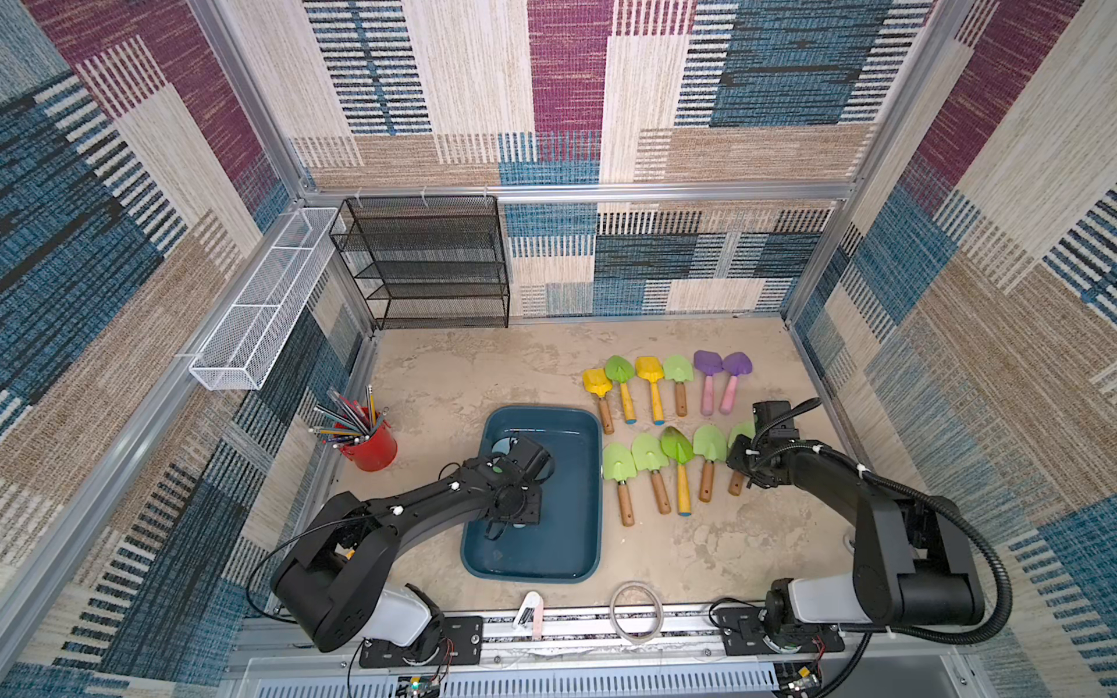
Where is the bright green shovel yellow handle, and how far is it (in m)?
(675, 444), 0.962 m
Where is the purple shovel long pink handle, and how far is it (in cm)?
(709, 363), 111.2 cm
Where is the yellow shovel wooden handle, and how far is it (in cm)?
(597, 381), 107.2 cm
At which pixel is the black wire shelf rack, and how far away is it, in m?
(423, 262), 1.113 m
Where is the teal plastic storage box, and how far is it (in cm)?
(555, 548), 98.3 cm
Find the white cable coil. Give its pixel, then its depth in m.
(636, 641), 0.741 m
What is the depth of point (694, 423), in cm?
103.5
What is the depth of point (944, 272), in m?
0.762
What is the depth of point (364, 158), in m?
0.900
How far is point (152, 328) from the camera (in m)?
0.610
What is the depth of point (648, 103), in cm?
83.3
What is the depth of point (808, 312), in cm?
118.8
